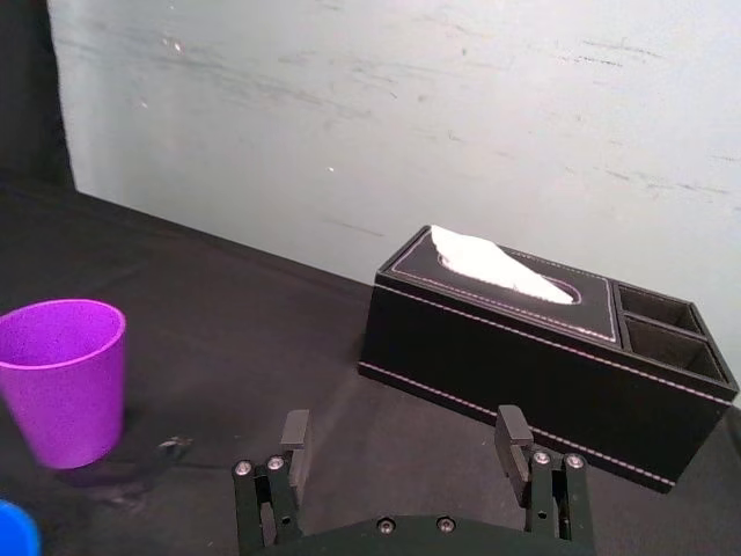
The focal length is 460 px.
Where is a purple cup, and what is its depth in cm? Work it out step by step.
Pixel: (60, 344)
Opposite edges: (63, 300), (63, 468)
Size in the image = 468 - 300 = 168 px
Actual size: about 9.5 cm
Distance from the camera = focal length * actual size / size in the image = 460 * 9.5 / 168 = 26.0 cm
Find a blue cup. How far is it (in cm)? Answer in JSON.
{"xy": [24, 527], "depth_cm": 15.2}
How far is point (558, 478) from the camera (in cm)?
14.9
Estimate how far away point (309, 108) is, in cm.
72.5
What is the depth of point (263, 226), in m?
0.85
